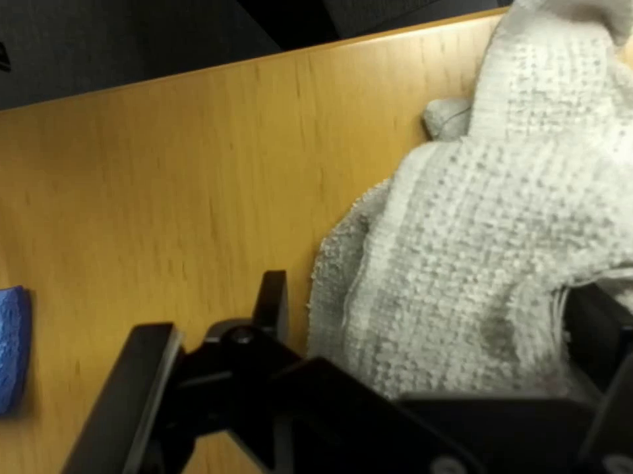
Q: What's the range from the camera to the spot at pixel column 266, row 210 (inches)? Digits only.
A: 9.3
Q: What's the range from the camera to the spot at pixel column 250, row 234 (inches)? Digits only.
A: 9.4
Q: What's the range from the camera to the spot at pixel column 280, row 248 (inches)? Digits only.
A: 9.3
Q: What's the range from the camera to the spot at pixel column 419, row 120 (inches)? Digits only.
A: 8.6
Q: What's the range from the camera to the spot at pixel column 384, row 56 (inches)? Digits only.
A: 8.6
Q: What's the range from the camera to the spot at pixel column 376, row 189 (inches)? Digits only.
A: 8.5
